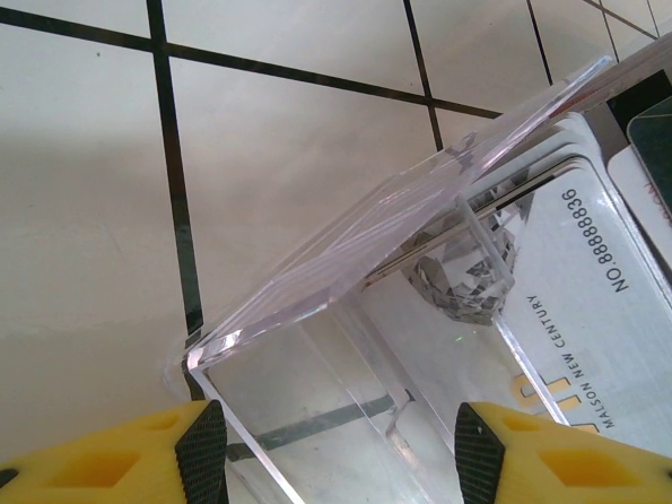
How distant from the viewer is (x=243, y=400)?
10.5 centimetres

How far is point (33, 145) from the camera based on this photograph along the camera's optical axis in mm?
93

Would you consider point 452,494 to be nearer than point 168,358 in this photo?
No

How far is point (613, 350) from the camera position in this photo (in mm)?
91

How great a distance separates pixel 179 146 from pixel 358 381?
0.256ft

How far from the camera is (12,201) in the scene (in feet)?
0.291

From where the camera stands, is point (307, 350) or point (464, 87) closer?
point (307, 350)

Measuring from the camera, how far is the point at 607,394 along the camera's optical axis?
9.4cm

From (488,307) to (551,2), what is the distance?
0.804 ft

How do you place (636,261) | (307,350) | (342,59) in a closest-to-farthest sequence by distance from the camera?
(636,261), (307,350), (342,59)

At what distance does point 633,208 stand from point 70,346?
11.6 cm

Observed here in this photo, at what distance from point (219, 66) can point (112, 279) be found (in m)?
0.066

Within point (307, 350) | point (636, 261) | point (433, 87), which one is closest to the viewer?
point (636, 261)

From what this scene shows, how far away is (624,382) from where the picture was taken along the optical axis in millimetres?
93

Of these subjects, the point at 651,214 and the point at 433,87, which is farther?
the point at 433,87

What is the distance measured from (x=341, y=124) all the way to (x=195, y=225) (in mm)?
61

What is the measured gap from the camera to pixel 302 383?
0.114 meters

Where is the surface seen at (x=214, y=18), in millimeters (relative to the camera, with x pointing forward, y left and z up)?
(126, 34, 66)

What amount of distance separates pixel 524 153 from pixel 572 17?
0.807 feet

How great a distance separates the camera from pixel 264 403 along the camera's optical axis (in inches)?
4.23

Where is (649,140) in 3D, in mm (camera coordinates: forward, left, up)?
(88, -62, 22)

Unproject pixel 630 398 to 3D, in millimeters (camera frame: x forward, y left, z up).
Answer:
(93, -62, -31)

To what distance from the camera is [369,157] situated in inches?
5.82
